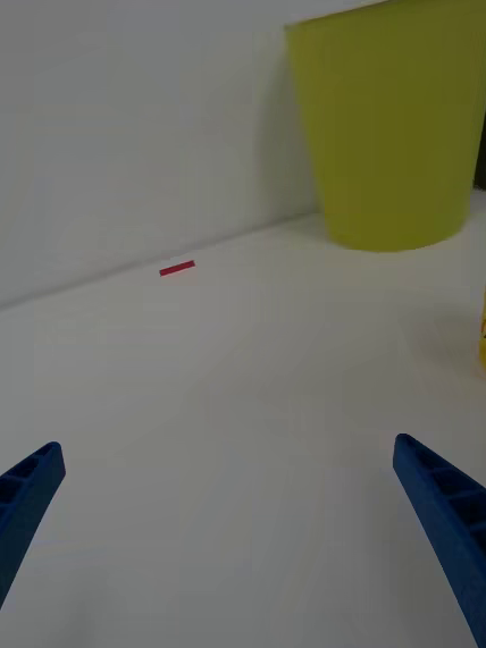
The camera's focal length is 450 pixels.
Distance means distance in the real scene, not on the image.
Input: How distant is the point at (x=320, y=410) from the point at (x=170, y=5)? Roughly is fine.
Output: 44 cm.
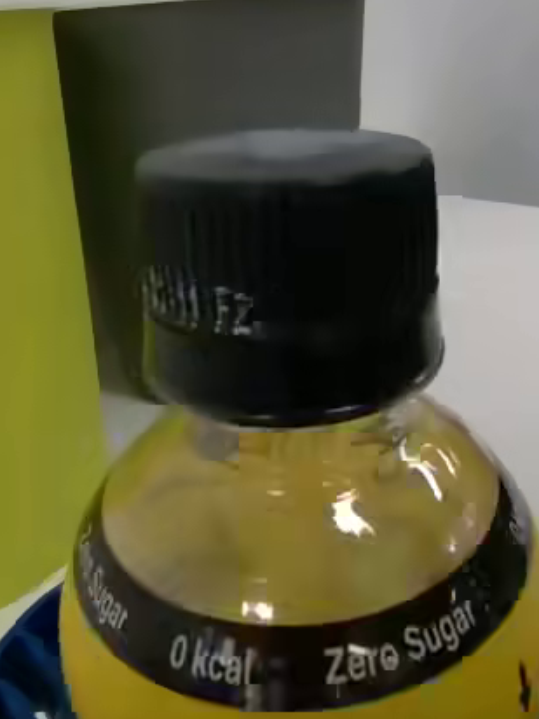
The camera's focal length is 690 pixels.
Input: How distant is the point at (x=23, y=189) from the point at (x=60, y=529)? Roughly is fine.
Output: 15 cm.
